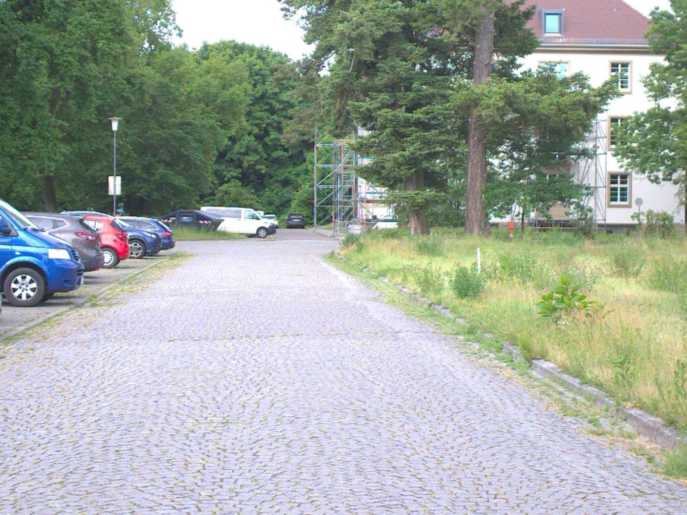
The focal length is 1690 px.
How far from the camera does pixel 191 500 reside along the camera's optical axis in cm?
892

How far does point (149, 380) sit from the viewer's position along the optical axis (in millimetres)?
15166

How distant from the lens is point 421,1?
2782 inches

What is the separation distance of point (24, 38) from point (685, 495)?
226 feet

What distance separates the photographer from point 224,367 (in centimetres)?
1629

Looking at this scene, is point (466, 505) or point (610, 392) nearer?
point (466, 505)

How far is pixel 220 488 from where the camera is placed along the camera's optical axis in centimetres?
918

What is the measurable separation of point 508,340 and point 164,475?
35.7ft

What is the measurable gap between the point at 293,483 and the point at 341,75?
61.3 metres

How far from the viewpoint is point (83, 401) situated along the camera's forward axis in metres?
13.5

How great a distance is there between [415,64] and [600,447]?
58163mm

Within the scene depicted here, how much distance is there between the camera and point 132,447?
10.9 m

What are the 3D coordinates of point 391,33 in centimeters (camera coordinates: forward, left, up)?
(6779, -192, 894)

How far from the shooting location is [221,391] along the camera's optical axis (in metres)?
14.3

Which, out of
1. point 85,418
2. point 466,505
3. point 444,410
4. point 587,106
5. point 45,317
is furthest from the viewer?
point 587,106

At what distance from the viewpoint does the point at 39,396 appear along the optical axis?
1404cm

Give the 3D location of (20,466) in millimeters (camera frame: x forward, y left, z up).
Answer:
(9985, 1908, -1233)

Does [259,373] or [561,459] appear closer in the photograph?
[561,459]

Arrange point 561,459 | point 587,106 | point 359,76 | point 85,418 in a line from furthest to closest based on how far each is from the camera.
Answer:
point 359,76 → point 587,106 → point 85,418 → point 561,459

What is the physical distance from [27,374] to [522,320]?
7.60m

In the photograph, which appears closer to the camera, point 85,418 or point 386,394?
point 85,418

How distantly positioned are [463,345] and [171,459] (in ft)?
33.8

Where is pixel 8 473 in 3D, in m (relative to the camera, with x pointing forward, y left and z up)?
(9.76, 1.94, -1.24)
